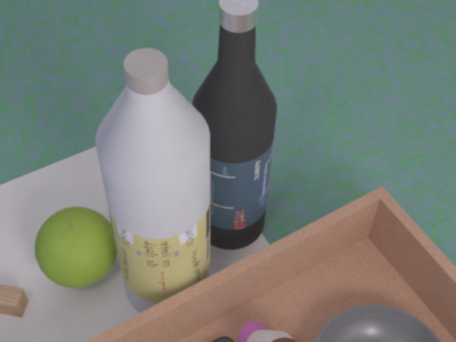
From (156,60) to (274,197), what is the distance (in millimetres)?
348

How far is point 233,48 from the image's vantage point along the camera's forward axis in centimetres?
55.8

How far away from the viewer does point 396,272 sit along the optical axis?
73.9 centimetres

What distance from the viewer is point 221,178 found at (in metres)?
0.66

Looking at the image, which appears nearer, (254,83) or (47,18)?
(254,83)

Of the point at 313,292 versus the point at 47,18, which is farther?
the point at 47,18

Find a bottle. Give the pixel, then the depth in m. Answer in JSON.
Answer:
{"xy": [156, 182], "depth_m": 0.520}

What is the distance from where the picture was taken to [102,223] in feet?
2.28

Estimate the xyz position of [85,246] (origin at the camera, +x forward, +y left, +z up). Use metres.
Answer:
(0.674, 0.136, -0.072)

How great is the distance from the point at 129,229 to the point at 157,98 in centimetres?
13.5

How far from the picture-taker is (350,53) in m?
0.95

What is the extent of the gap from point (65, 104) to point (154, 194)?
0.39m

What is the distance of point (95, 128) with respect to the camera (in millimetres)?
858

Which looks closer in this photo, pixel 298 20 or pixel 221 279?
pixel 221 279

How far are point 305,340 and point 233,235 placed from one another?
128 millimetres

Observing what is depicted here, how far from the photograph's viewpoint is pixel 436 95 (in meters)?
0.90

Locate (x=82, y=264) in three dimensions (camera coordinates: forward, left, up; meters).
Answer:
(0.674, 0.139, -0.089)

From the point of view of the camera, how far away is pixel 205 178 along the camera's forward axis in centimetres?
56.1
